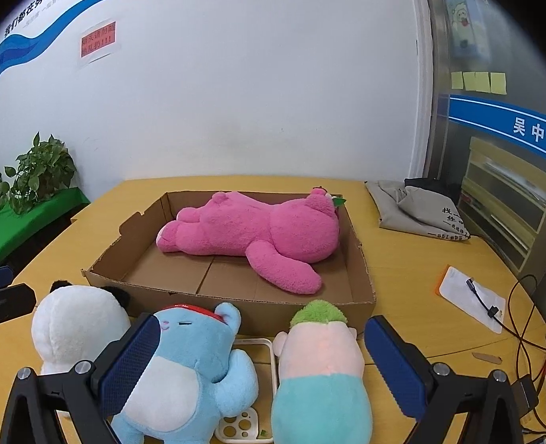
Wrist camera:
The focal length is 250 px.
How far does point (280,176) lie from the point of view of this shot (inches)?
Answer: Approximately 38 inches.
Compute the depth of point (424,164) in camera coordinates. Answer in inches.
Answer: Approximately 35 inches.
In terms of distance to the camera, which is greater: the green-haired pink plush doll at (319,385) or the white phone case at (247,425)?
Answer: The white phone case.
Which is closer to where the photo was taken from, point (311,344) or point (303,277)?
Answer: Point (311,344).
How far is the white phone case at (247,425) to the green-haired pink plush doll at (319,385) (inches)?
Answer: Approximately 5 inches.
